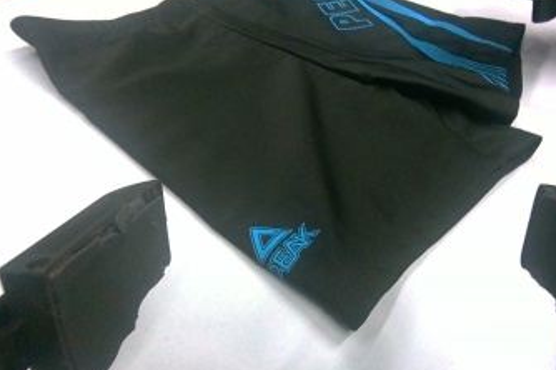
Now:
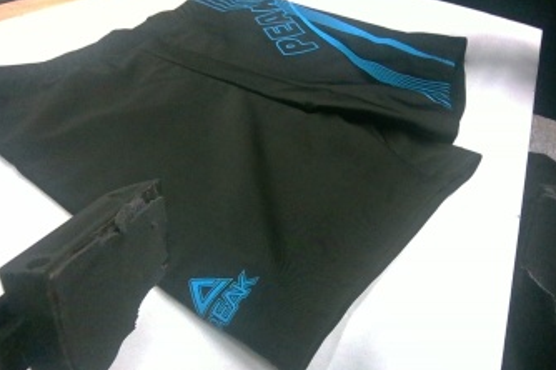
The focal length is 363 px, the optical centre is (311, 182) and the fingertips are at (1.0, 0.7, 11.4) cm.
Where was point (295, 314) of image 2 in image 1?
[355, 268]
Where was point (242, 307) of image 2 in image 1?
[303, 256]
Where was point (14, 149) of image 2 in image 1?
[81, 96]
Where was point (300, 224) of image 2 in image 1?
[358, 186]
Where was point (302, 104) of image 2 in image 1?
[359, 75]
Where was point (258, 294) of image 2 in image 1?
[319, 245]
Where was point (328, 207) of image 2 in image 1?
[385, 174]
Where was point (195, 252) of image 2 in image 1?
[254, 204]
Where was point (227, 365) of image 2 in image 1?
[286, 311]
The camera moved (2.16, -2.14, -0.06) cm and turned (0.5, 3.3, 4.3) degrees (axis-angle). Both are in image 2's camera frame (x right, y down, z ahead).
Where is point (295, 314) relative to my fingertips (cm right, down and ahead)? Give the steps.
Same point in image 1: (355, 268)
Lens distortion: small
With the camera's turn undone = (355, 268) rotated by (-0.5, -3.3, -4.3) degrees = (340, 268)
Parallax in y = 268 - 314 = -46 px
Pixels from centre = 268 - 182 = 86 px
Depth = (focal length * move down - pixels from centre * move ahead) / parallax = (363 * (-2.14) - 86 * (-0.06)) / (-46) = (-776.82 - (-5.16)) / (-46) = -771.66 / (-46) = 16.8 cm
Right of the camera = (x - centre x) * depth / focal length = (295 - 311) * 16.8 / 363 = -0.7 cm
Down from the camera = (y - centre y) * depth / focal length = (314 - 182) * 16.8 / 363 = 6.1 cm
Offset = (right, down, depth) - fingertips = (-0.7, 6.1, 16.8) - (1.0, 0.7, 11.4) = (-1.7, 5.4, 5.4) cm
Would the fingertips close on that exact spot? no
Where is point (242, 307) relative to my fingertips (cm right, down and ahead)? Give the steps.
Same point in image 1: (303, 256)
Lens distortion: small
With the camera's turn undone = (303, 256) rotated by (-0.5, -3.3, -4.3) degrees = (288, 261)
Parallax in x = 288 - 242 = 46 px
Pixels from centre = 288 - 311 = -23 px
Depth = (focal length * move right - pixels from centre * move ahead) / parallax = (363 * 2.16 - (-23) * (-0.06)) / 46 = (784.08 - 1.38) / 46 = 782.7 / 46 = 17.0 cm
Right of the camera = (x - centre x) * depth / focal length = (242 - 311) * 17.0 / 363 = -3.2 cm
Down from the camera = (y - centre y) * depth / focal length = (307 - 182) * 17.0 / 363 = 5.9 cm
Offset = (right, down, depth) - fingertips = (-3.2, 5.9, 17.0) - (1.0, 0.7, 11.4) = (-4.2, 5.2, 5.6) cm
Would the fingertips close on that exact spot? no
